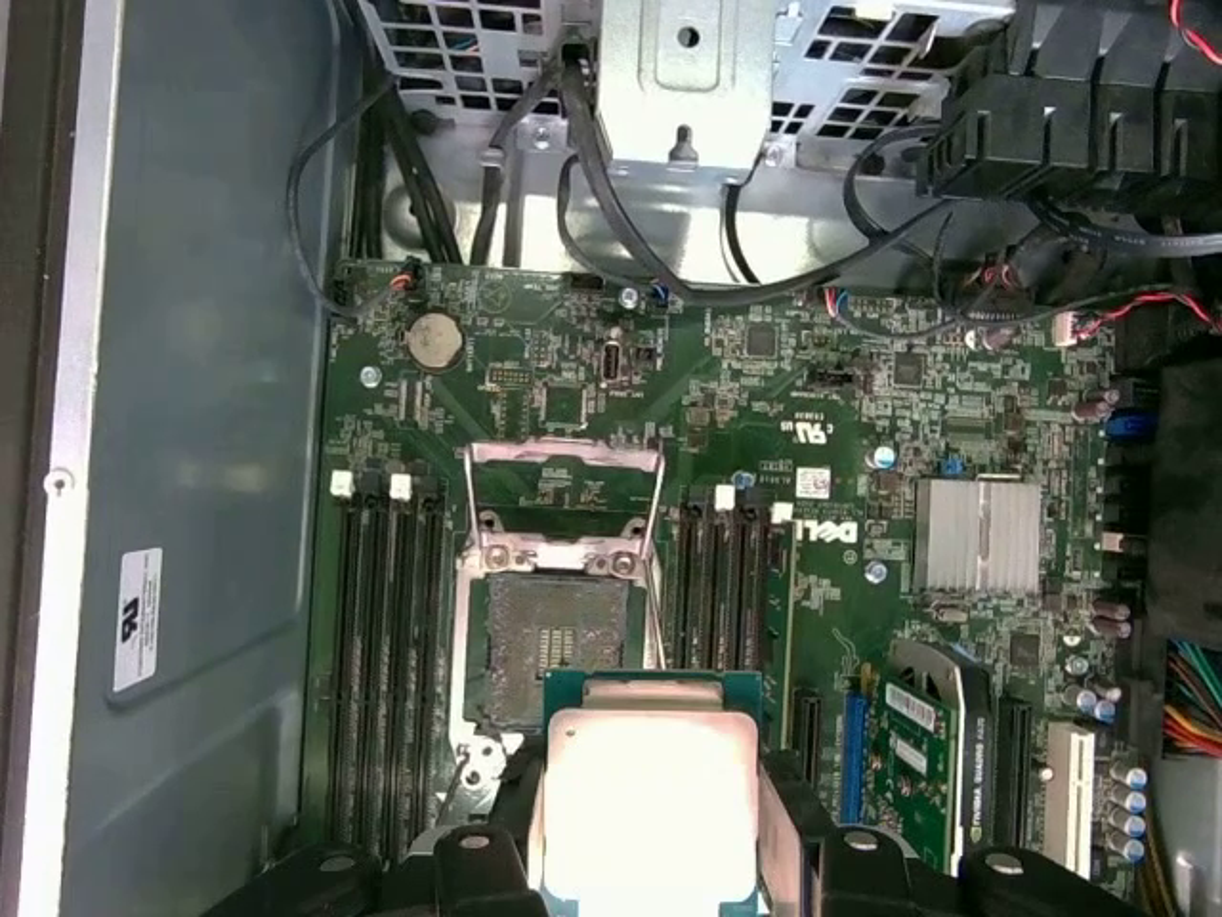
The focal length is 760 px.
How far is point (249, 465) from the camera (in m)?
0.224
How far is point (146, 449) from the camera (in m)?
0.167
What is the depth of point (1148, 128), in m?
0.223
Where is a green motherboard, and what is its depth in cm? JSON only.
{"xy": [795, 430], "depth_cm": 29.0}
